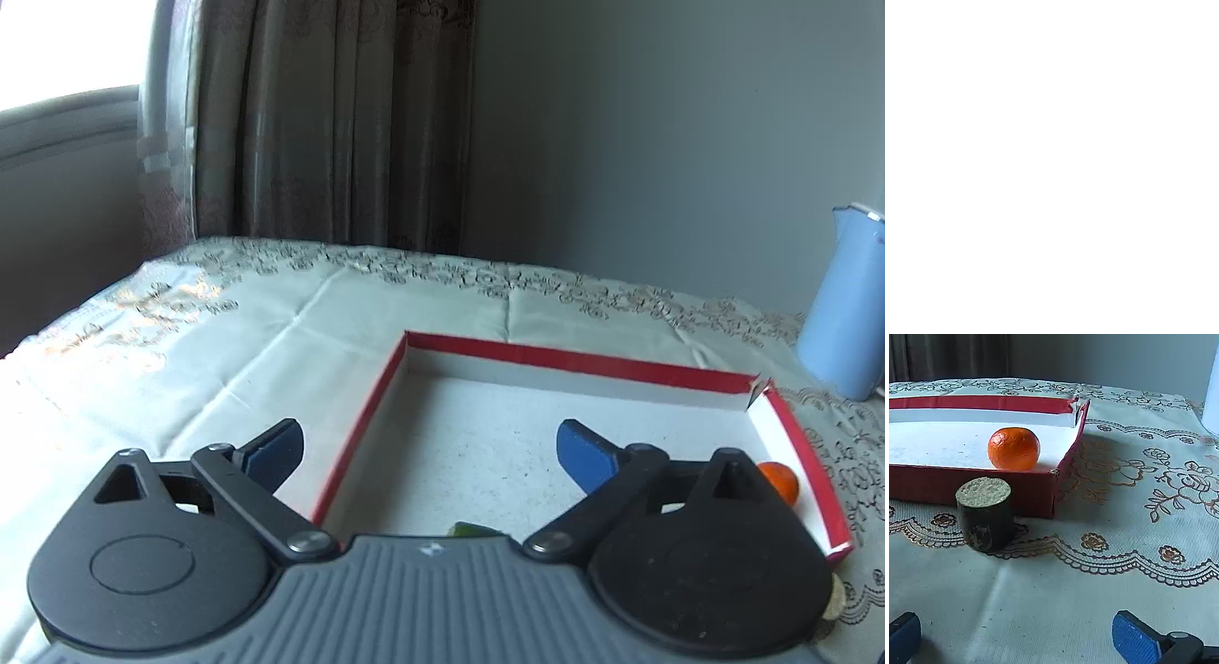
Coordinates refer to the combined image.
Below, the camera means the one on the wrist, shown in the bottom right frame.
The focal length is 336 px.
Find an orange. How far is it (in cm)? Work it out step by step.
Position in the image: (1014, 449)
Edges: (987, 449), (1040, 449)
Span in pixels = 1040 − 987 = 53 px
True span ≈ 4.3 cm
Depth = focal length × true span / span in pixels = 336 × 4.3 / 53 = 27.3 cm
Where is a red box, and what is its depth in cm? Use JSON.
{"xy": [913, 483], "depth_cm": 23.6}
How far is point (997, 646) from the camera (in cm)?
15.2
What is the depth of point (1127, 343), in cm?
96.5
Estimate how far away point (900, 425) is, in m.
0.402
